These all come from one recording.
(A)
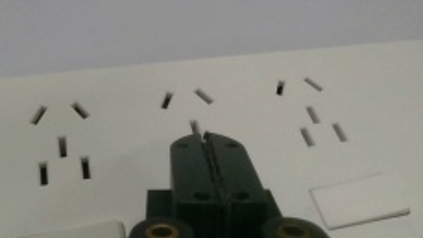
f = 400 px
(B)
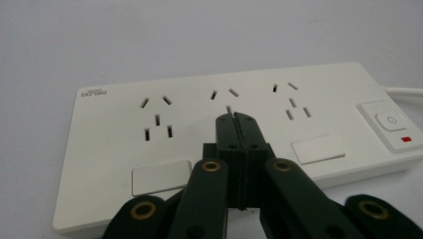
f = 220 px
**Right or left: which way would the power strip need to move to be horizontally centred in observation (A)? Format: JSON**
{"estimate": "left"}

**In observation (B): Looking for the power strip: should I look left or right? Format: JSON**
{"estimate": "right"}

